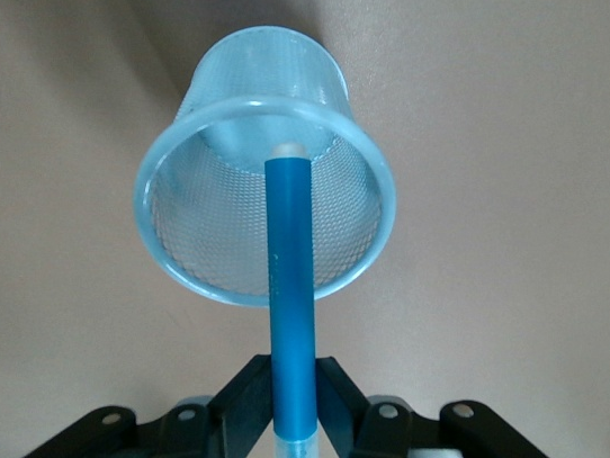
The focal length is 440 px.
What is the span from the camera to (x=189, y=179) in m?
0.191

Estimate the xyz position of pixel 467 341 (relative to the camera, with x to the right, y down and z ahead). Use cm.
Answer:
(13.8, 9.5, 36.4)

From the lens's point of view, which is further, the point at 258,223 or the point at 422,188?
the point at 422,188

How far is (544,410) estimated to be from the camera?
1.500ft

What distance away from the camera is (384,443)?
0.098 m

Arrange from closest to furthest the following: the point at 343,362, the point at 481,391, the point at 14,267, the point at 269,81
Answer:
the point at 269,81 → the point at 14,267 → the point at 343,362 → the point at 481,391

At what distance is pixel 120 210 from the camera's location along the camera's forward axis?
10.03 inches

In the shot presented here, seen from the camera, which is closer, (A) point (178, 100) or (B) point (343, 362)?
(A) point (178, 100)

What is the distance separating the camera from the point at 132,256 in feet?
0.909

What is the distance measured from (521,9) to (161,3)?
0.542 ft

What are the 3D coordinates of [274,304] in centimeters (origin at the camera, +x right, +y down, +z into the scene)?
(-1.0, 2.4, 14.2)

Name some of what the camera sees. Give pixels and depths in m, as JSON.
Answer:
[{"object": "blue marker", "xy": [293, 295], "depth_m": 0.139}, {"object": "blue cup", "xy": [214, 215], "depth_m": 0.192}]

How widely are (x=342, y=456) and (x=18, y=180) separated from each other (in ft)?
0.753

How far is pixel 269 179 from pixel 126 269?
0.182 metres

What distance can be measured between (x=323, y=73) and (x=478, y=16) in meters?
0.091

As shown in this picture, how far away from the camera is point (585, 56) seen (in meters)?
0.215

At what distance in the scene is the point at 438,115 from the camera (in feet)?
0.755

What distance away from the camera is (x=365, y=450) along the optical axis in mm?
93
